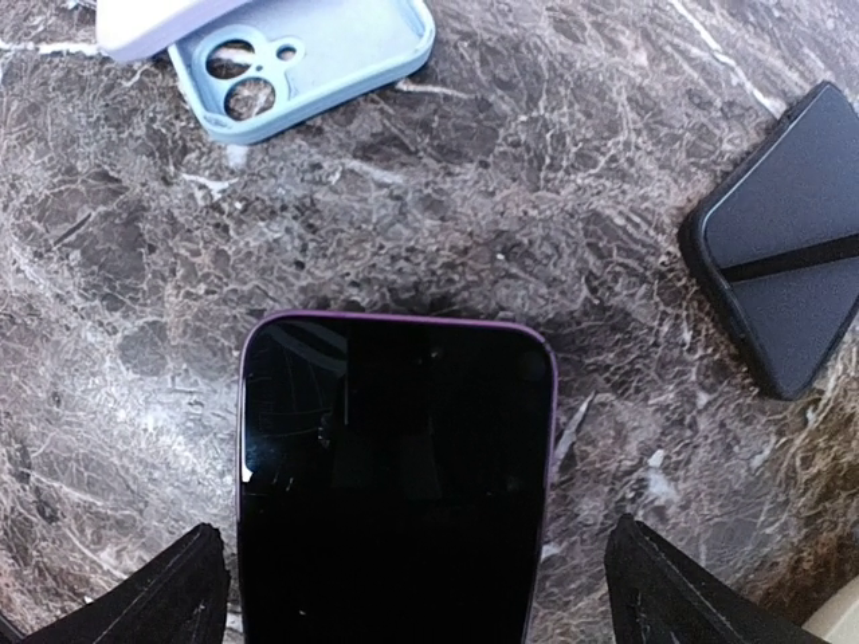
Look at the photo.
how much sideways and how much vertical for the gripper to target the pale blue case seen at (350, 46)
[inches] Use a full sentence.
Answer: Along its own axes, the gripper should go toward the pale blue case seen at (350, 46) by 0.8 inches to the left and 4.4 inches up.
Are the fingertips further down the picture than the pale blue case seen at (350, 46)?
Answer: Yes.
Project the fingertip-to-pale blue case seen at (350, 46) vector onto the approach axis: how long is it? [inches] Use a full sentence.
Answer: Counting only the direction the gripper points, the pale blue case seen at (350, 46) is ahead of the jaw tips by 3.3 inches.
